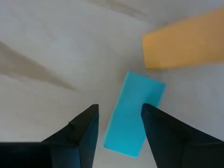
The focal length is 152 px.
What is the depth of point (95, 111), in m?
0.091
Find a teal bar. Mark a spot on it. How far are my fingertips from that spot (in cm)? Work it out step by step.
Where the fingertips would meet: at (123, 111), depth ~ 11.0 cm
Teal bar: at (132, 114), depth ~ 10.3 cm
Forward = object depth - fingertip depth = 10.3 - 11.0 = -0.7 cm
Right of the fingertips ~ 0.6 cm
Down from the fingertips ~ 0.1 cm
Distance = sqrt(forward**2 + right**2 + down**2) = sqrt((-0.7)**2 + 0.6**2 + 0.1**2) = 0.9 cm
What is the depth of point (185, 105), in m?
0.121
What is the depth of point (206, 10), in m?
0.113
